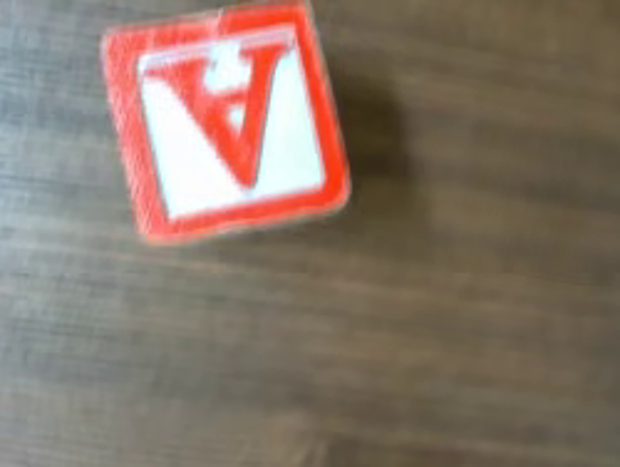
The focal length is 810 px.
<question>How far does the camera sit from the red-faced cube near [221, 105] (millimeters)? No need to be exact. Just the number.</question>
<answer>113</answer>
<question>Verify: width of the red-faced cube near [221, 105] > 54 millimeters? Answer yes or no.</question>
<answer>no</answer>
